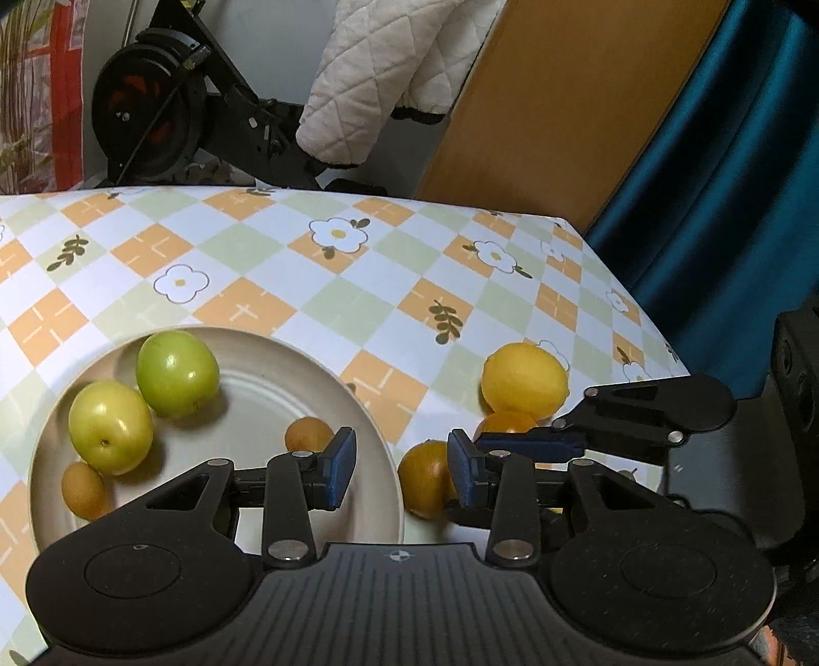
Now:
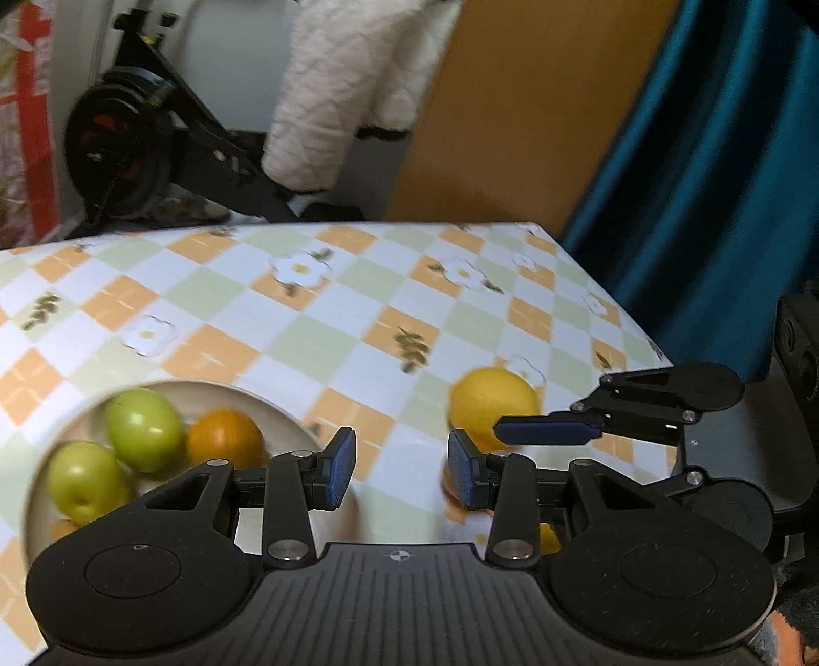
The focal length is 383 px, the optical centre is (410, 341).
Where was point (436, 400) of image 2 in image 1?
[467, 372]
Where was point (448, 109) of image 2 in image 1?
[489, 97]
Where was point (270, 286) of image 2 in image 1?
[308, 247]
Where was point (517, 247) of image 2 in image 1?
[545, 238]
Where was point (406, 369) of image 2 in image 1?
[439, 340]
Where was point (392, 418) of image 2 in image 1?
[424, 385]
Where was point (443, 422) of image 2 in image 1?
[474, 393]
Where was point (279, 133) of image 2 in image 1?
[316, 106]
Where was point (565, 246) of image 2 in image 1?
[591, 243]
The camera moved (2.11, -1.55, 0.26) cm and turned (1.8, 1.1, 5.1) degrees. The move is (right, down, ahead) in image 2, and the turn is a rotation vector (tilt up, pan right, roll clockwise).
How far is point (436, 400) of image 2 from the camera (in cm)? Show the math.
In image 1: (467, 372)
Lens distortion: small
Corrected for the turn = (467, 372) rotated by (-1.8, -1.1, -5.1) degrees = (463, 379)
Parallax in x = 463 − 436 = 27 px
Pixels from centre = 463 − 410 = 53 px
Depth = (focal length × move right − pixels from centre × move ahead) ÷ parallax = (383 × 2.11 − 53 × 0.26) ÷ 27 = (808.13 − 13.78) ÷ 27 = 794.35 ÷ 27 = 29.4 cm
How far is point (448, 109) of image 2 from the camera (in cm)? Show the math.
In image 1: (489, 97)
Lens distortion: too large to triangulate
Estimated depth ≈ 52.6 cm
